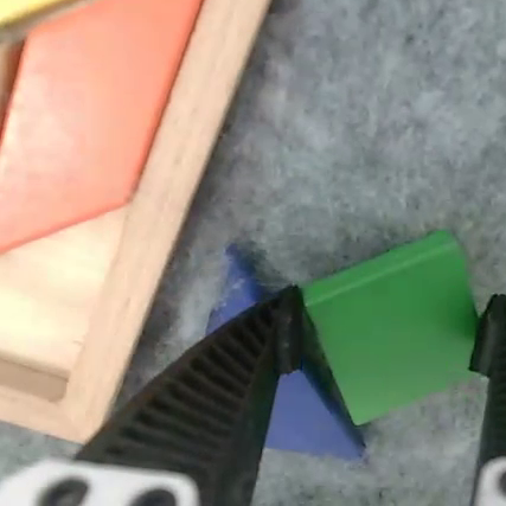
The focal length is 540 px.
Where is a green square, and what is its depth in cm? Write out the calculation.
Position in the image: (394, 316)
Opposite edges: (327, 357), (470, 298)
Apparent size = sqrt((470 - 327)^2 + (357 - 298)^2) = 155 px
Real size: about 3.3 cm
Depth = focal length * real size / apparent size = 540 * 3.3 / 155 = 11.5 cm
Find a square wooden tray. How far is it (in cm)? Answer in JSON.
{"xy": [49, 315], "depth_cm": 12.3}
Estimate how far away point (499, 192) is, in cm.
12.0
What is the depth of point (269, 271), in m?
0.124
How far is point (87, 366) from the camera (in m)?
0.121
